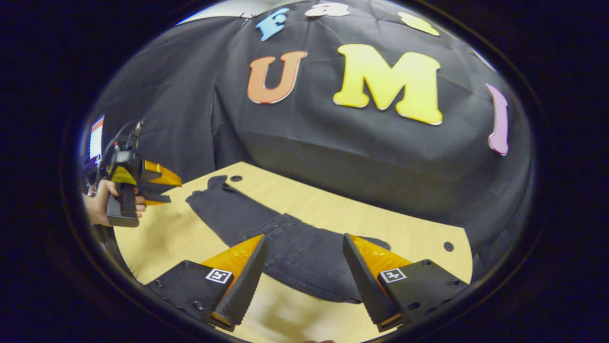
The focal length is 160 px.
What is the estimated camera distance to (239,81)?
0.704 m

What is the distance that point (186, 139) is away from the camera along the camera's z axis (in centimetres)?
82.9

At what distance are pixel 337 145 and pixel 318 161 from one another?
0.396 feet

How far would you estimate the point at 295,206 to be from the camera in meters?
0.570

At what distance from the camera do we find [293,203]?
0.583 m

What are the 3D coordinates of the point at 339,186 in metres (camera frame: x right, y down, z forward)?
(0.150, 0.053, 0.655)

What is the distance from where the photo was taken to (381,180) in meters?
0.545

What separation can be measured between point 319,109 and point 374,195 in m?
0.452

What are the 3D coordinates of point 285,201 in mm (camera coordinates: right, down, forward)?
(-79, 117, 596)

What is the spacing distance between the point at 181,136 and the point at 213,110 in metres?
0.353

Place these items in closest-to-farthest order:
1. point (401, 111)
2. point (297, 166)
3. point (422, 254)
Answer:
point (422, 254) < point (401, 111) < point (297, 166)

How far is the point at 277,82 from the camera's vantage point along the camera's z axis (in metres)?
0.633

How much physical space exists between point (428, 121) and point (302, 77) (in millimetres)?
556

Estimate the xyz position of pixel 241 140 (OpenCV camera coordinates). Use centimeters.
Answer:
(-37.4, -23.0, 83.0)

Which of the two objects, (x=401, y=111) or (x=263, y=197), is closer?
(x=401, y=111)

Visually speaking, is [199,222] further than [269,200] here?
No

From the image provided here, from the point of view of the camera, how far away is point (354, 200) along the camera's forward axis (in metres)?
0.632

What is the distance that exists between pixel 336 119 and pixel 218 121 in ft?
2.412

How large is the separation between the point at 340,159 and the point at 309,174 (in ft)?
0.584

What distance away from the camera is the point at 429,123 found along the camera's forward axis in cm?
37.0

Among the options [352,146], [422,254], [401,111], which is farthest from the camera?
[352,146]

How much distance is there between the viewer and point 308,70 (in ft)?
1.771

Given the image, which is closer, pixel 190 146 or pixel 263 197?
pixel 263 197
